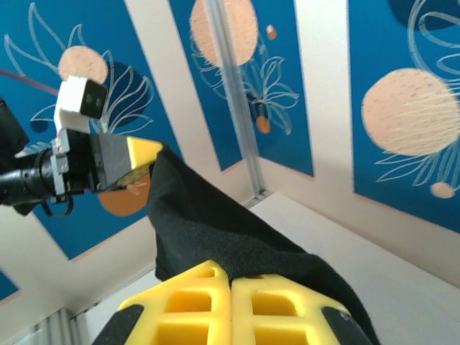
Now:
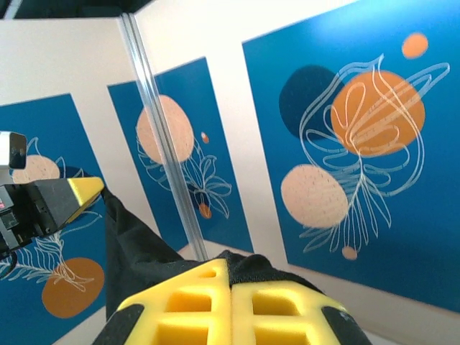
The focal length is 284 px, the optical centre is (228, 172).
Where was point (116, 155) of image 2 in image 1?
[168, 52]
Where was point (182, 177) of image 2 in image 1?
[241, 84]
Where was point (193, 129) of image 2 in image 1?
[258, 21]
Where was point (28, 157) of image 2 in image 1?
[73, 47]
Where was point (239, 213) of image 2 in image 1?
[303, 129]
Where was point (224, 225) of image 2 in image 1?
[284, 142]
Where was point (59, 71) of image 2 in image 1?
out of view
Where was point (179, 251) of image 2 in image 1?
[230, 168]
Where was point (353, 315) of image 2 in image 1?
[425, 259]
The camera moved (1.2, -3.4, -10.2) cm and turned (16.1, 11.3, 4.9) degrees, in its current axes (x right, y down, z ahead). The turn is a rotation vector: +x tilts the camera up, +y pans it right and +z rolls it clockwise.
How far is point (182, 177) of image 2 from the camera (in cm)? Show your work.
Match in image 1: (241, 84)
Lens distortion: small
With the camera's turn undone = (241, 84) rotated by (-16.1, -11.3, -4.9) degrees = (181, 168)
Disparity in y = 168 − 177 = -9 px, too small to triangulate
Depth ≈ 101.0 cm
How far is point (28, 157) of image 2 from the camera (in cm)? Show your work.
Match in image 1: (73, 47)
Lens distortion: small
With the camera's turn undone = (73, 47) rotated by (-16.1, -11.3, -4.9) degrees = (-1, 140)
Disparity in x = -1 − 28 = -29 px
Pixels from centre = -1 − 228 = -229 px
Depth = (focal length × move right − pixels from centre × move ahead) ÷ disparity = (284 × 1.2 − (-229) × (-10.2)) ÷ (-29) = (340.8 − 2335.8) ÷ (-29) = -1995 ÷ (-29) = 68.8 cm
